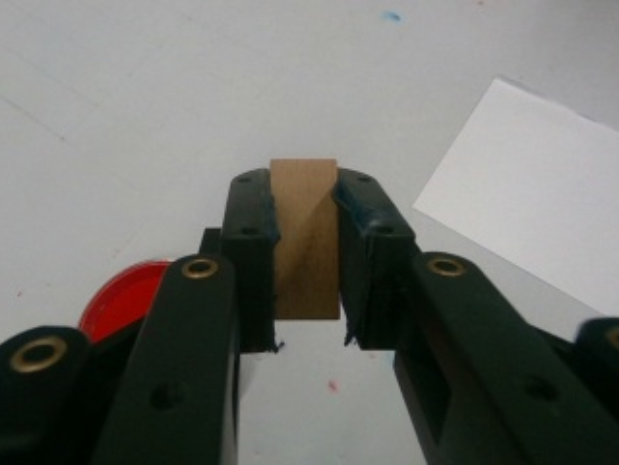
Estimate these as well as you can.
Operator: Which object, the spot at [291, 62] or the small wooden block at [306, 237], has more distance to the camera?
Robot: the spot at [291, 62]
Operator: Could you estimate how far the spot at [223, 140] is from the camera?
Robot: 9.8 inches
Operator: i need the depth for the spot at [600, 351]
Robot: 2.6 inches
